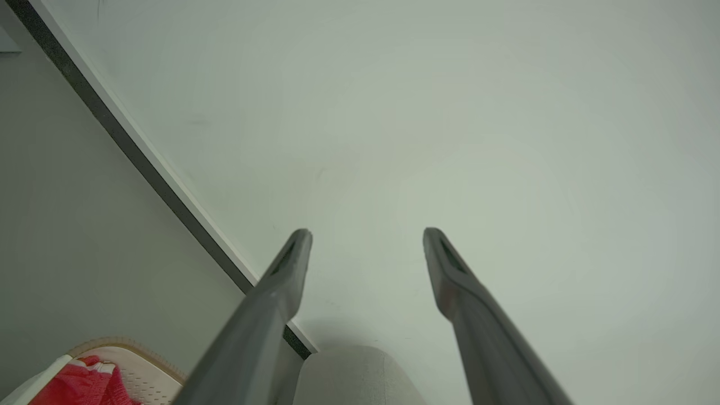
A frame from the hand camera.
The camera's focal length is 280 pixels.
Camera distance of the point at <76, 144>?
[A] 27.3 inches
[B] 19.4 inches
[B] 19.4 inches

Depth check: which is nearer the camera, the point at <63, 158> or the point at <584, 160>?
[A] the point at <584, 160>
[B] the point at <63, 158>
[B] the point at <63, 158>

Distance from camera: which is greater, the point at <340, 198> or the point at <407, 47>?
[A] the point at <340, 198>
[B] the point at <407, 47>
[A] the point at <340, 198>

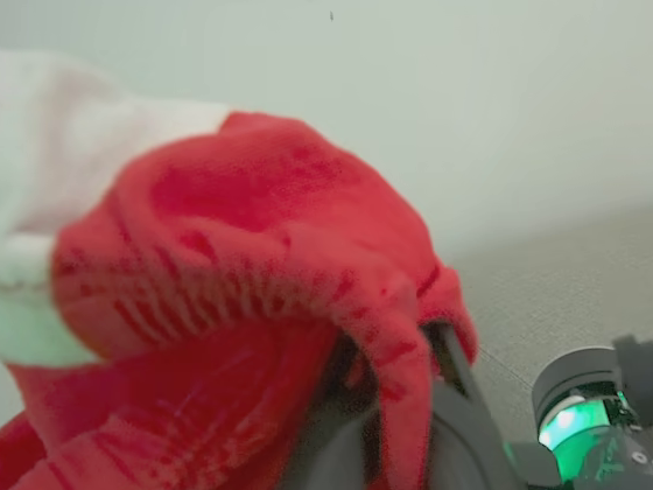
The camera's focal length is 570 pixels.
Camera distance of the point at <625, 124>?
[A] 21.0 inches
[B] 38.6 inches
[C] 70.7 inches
[B] 38.6 inches

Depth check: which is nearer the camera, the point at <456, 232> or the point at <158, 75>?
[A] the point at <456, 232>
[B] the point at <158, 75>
[B] the point at <158, 75>

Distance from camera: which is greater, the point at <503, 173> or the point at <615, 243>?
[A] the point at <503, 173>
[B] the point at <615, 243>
[A] the point at <503, 173>

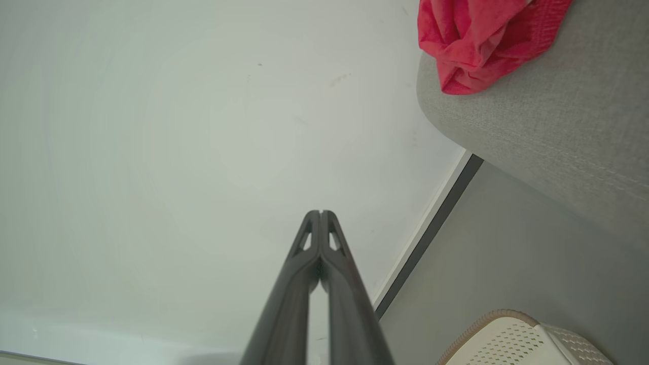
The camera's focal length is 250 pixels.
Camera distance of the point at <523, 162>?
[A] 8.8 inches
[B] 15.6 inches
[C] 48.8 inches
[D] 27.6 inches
[A] 8.8 inches

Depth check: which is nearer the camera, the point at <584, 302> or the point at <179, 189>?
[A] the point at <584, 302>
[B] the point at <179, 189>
[A] the point at <584, 302>

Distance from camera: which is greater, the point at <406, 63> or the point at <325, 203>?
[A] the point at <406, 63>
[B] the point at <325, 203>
[B] the point at <325, 203>

